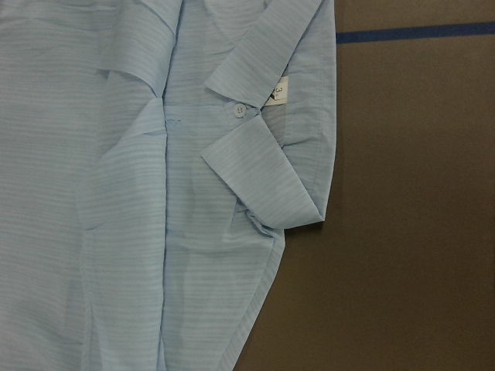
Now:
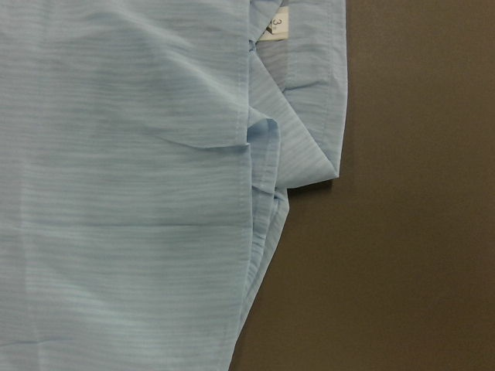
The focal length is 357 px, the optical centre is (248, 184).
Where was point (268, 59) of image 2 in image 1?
[272, 121]
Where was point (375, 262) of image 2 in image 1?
[358, 296]
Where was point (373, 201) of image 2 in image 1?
[357, 242]
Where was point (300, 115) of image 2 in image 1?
[295, 167]
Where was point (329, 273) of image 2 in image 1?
[317, 303]
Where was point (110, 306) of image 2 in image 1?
[146, 316]
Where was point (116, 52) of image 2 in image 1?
[158, 122]
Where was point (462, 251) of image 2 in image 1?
[442, 292]
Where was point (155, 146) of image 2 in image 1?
[182, 193]
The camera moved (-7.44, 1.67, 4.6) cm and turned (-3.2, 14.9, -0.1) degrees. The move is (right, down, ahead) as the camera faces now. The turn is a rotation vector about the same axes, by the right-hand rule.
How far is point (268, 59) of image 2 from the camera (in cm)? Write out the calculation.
Match in image 1: (272, 121)
Lens distortion: small
With the camera's turn undone = (272, 121) rotated by (3.2, -14.9, 0.1) degrees = (178, 99)
Shift in x = 178 - 268 = -90 px
Pixels from centre = 178 - 248 = -70 px
Depth = (focal length * move right - pixels from centre * move ahead) / shift = (357 * (-7.44) - (-70) * 4.6) / (-90) = (-2656.08 - (-322)) / (-90) = -2334.08 / (-90) = 25.9 cm
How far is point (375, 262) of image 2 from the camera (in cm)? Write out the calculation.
Match in image 1: (358, 296)
Lens distortion: small
With the camera's turn undone = (358, 296) rotated by (3.2, -14.9, 0.1) degrees = (261, 270)
Shift in x = 261 - 375 = -114 px
Pixels from centre = 261 - 248 = 13 px
Depth = (focal length * move right - pixels from centre * move ahead) / shift = (357 * (-7.44) - 13 * 4.6) / (-114) = (-2656.08 - 59.8) / (-114) = -2715.88 / (-114) = 23.8 cm
